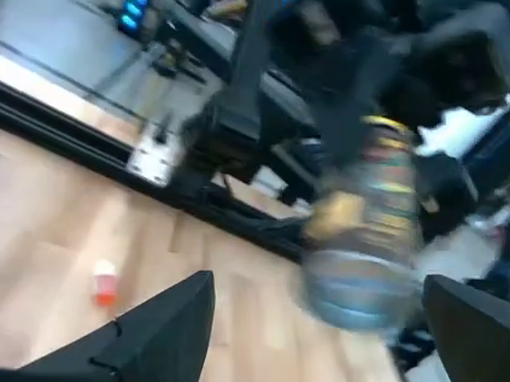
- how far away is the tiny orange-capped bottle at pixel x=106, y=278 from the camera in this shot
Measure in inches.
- roughly 14.3 in
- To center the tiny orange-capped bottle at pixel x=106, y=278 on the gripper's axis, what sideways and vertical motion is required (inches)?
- 7.0 in left / 4.7 in down
